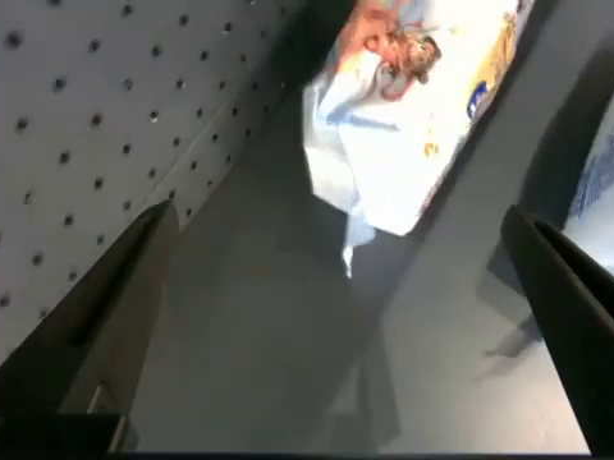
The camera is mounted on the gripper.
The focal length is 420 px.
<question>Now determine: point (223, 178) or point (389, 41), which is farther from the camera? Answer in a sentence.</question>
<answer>Point (223, 178) is further away.</answer>
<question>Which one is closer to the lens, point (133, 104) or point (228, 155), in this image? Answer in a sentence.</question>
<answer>The closer one is point (133, 104).</answer>
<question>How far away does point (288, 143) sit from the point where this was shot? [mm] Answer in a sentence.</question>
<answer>That's 318 millimeters.</answer>
